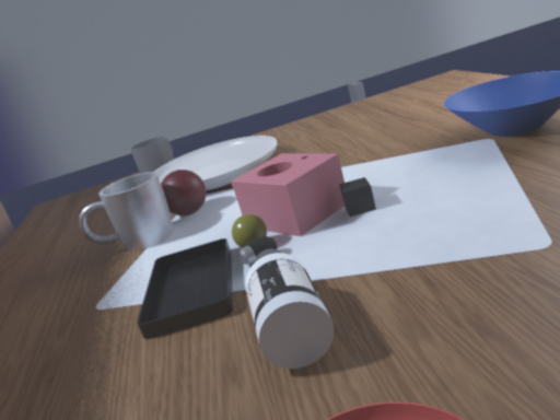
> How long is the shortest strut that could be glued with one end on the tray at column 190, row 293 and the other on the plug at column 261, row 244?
12 mm
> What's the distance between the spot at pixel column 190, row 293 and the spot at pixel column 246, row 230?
91 mm
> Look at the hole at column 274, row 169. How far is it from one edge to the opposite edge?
45 mm
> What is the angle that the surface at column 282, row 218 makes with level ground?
90 deg
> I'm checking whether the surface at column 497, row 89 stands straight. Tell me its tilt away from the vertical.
42 deg
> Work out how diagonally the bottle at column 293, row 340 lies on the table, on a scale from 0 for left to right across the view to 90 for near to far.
80 deg
